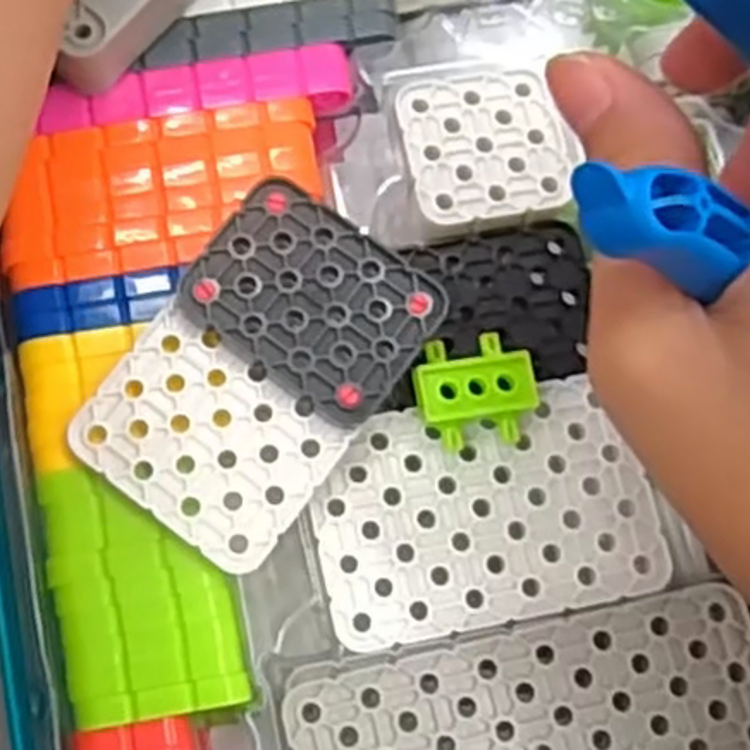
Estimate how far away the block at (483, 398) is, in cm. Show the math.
Opposite edges: (414, 392), (538, 392)
True size ~ 2.7 cm
Size in pixels = 538 - 414 = 124 px
Focal length ~ 1110 px
Distance = focal length * true size / size in pixels = 1110 * 2.7 / 124 = 24.2 cm
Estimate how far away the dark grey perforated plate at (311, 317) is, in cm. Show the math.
Opposite edges: (213, 238), (408, 372)
True size ~ 5.1 cm
Size in pixels = sqrt((408 - 213)**2 + (372 - 238)**2) = 237 px
Distance = focal length * true size / size in pixels = 1110 * 5.1 / 237 = 23.9 cm
